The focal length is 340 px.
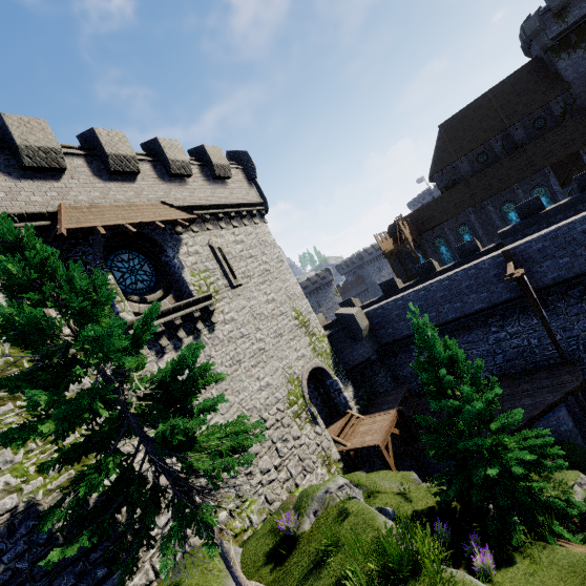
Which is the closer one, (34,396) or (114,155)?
(34,396)

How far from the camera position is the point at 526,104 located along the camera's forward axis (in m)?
38.4

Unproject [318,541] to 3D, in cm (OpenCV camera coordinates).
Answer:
(67, 655, 859)

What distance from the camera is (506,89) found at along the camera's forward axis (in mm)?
40442

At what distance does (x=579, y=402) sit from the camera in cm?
1649

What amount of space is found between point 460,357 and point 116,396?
1001cm

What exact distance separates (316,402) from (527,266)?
45.9ft

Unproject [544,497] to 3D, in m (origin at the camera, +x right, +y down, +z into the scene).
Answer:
(7.84, 6.39, 10.29)

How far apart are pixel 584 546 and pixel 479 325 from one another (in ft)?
40.7

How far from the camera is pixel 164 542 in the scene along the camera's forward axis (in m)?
6.19

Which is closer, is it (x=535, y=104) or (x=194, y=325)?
(x=194, y=325)

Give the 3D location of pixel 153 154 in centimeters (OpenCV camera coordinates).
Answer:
(-656, -646, 1605)

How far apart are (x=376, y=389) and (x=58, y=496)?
58.9ft

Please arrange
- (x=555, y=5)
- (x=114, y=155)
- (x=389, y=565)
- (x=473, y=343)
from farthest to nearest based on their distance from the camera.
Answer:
(x=555, y=5) > (x=473, y=343) > (x=114, y=155) > (x=389, y=565)

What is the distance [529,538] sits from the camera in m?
9.33

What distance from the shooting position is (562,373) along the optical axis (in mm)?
17484

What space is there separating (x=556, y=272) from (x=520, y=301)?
2160mm

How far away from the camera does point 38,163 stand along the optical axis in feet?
37.3

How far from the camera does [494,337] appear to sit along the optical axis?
785 inches

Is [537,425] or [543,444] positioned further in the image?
[537,425]

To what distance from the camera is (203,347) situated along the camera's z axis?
8.22 meters

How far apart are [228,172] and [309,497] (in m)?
16.6

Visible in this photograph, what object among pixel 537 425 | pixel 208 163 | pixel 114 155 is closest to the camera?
pixel 114 155
